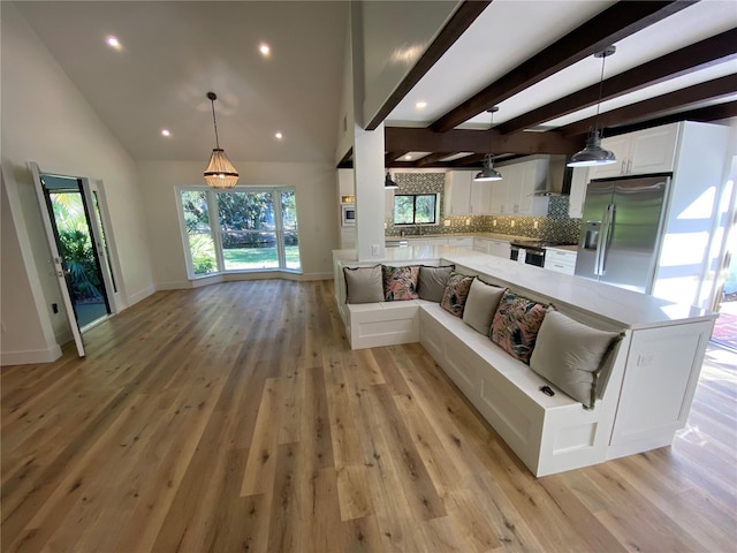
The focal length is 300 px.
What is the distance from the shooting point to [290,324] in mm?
4242

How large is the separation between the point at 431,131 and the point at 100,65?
4332 millimetres

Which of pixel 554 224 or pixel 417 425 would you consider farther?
pixel 554 224

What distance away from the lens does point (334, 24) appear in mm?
3643

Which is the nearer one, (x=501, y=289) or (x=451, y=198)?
(x=501, y=289)

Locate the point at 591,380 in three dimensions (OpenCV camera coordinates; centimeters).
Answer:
(127, 60, 174)

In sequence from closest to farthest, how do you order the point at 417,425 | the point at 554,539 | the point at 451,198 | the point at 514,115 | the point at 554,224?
1. the point at 554,539
2. the point at 417,425
3. the point at 514,115
4. the point at 554,224
5. the point at 451,198

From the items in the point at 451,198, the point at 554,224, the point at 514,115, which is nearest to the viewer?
the point at 514,115

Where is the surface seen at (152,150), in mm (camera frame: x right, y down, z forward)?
(-3883, -2268, 5457)

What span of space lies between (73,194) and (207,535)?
16.7ft

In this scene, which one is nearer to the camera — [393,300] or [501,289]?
[501,289]

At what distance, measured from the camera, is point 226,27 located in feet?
11.8

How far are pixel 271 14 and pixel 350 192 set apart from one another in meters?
3.07

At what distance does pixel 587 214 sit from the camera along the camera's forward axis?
404 centimetres

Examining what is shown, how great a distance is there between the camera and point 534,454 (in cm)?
178

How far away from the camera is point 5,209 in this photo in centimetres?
297

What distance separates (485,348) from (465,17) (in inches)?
81.5

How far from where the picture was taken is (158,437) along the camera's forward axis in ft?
7.13

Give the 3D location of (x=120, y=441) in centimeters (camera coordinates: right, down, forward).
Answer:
(-175, 117, 214)

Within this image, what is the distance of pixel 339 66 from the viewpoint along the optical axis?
419cm

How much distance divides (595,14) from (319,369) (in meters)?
3.32

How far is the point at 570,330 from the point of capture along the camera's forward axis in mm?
1848

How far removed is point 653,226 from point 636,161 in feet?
2.66
